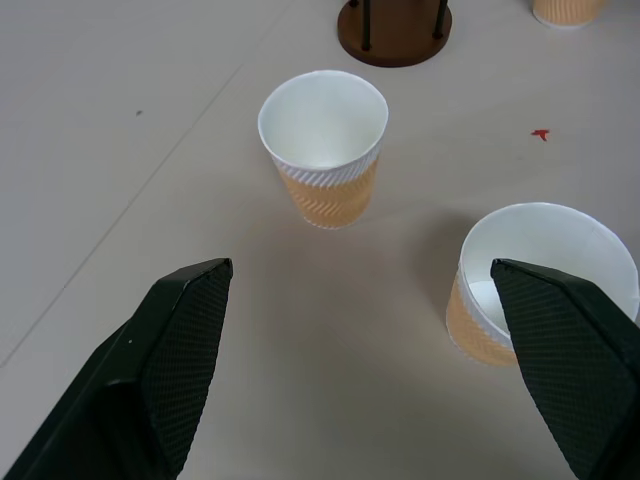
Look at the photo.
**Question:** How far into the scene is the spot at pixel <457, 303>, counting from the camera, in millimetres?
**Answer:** I'd say 193 mm.

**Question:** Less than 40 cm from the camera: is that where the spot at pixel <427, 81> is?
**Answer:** Yes.

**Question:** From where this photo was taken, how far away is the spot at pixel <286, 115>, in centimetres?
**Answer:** About 24.4 cm from the camera.

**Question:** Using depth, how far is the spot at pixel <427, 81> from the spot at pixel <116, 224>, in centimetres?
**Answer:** I'd say 28.6 cm.

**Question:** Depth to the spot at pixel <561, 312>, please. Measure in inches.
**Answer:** 3.0 in from the camera.

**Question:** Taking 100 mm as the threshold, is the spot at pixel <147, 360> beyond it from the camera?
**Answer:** No.

